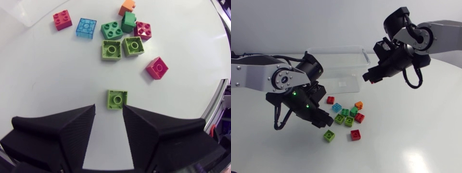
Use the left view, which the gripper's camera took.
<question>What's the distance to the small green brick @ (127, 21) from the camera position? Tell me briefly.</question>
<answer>Looks like 17.1 cm.</answer>
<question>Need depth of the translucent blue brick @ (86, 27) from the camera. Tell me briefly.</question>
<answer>Estimated at 16.8 cm.</answer>
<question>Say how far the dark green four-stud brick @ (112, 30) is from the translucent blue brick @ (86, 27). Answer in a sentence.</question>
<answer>It comes to 4.7 cm.</answer>
